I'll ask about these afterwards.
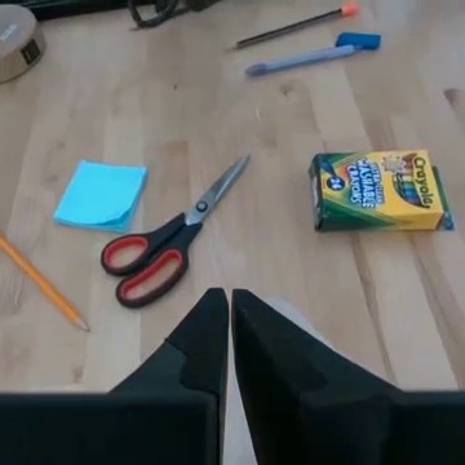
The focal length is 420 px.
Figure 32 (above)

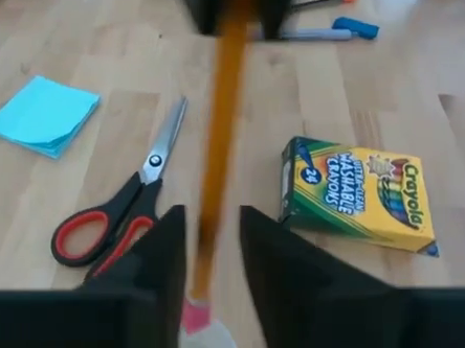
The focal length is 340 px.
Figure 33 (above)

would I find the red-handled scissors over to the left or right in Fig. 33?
Left.

